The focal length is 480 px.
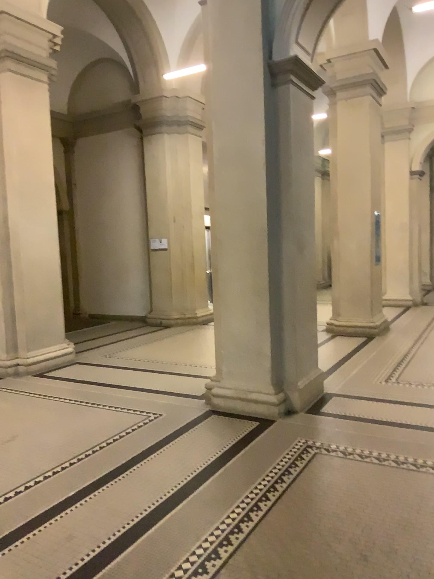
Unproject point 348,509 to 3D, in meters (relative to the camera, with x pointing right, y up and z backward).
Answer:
(0.77, -1.32, -2.80)

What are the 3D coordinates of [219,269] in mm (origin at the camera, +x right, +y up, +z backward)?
(31, 134, -4605)

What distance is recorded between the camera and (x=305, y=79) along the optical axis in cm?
441

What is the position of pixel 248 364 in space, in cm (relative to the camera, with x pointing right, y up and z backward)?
(31, -77, -453)

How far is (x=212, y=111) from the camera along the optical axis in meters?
4.49

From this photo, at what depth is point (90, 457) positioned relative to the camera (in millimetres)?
3645

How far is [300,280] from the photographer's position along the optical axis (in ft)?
14.6

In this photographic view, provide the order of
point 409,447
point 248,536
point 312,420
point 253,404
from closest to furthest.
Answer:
point 248,536
point 409,447
point 312,420
point 253,404

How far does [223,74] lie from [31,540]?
3.92 metres

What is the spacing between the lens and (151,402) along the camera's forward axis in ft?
15.9

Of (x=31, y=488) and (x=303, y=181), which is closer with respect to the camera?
(x=31, y=488)

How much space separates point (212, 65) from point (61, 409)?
3.57 metres

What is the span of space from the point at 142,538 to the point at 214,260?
262 cm

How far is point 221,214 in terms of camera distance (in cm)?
453

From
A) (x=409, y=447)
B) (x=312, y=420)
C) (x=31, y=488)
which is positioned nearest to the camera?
(x=31, y=488)

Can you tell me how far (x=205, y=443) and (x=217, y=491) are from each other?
75 centimetres

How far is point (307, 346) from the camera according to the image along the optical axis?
14.9 ft

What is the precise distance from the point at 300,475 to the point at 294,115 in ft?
10.3

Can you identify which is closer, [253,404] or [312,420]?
[312,420]

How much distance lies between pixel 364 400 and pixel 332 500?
194cm

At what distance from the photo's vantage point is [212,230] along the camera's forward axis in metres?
4.61

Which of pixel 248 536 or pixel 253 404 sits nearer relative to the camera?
pixel 248 536

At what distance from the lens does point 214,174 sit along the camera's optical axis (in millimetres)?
4543
